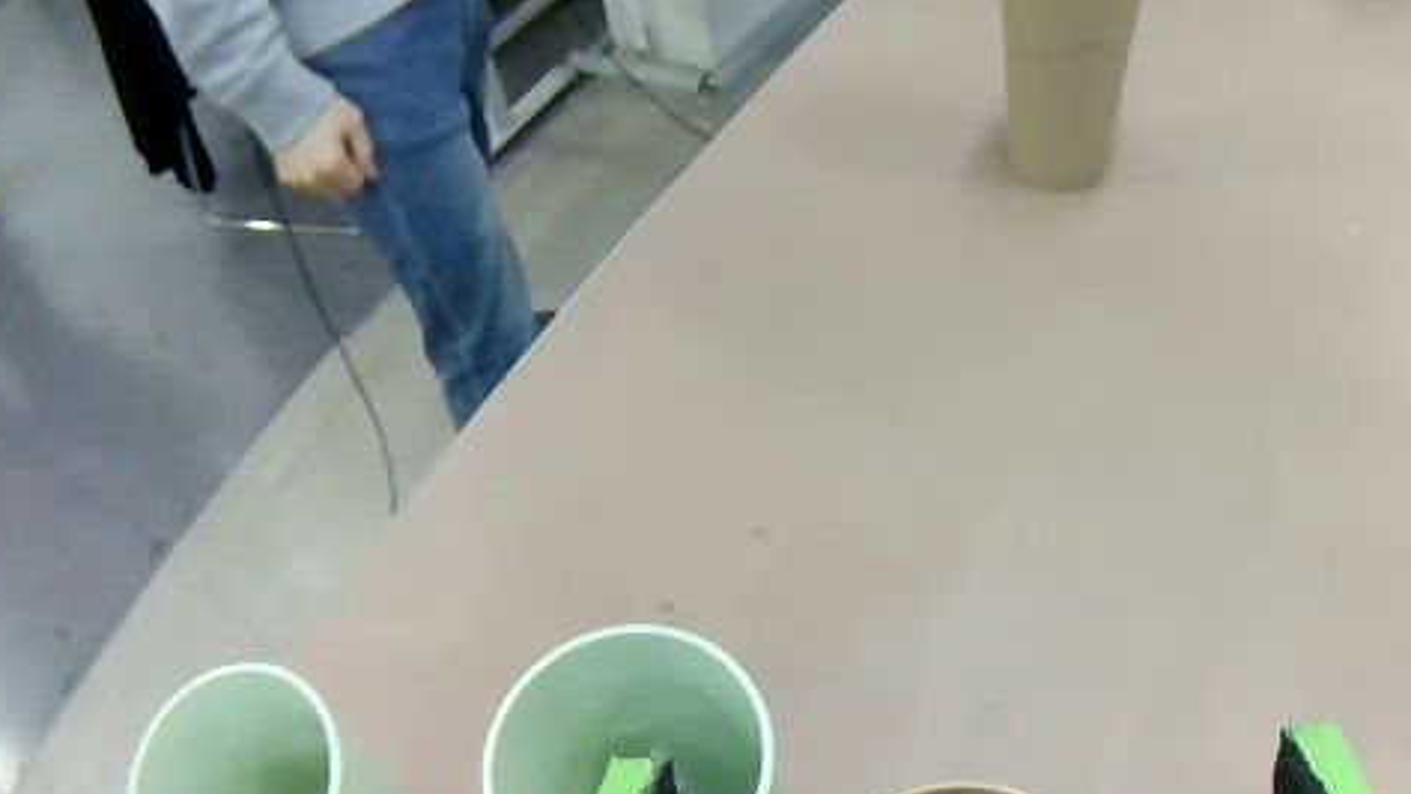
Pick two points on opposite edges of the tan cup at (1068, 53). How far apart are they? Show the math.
Real size: about 7.2 cm
Opposite edges: (1006, 53), (1129, 53)
Apparent size = 1129 - 1006 = 123 px
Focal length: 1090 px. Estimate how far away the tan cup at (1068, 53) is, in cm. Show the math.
Depth = focal length * real size / apparent size = 1090 * 7.2 / 123 = 63.8 cm
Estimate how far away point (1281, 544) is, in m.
0.52
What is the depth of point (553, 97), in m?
2.32
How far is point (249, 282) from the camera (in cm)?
200.9
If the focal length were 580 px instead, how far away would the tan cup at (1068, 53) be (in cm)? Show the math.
Depth = focal length * real size / apparent size = 580 * 7.2 / 123 = 34.0 cm
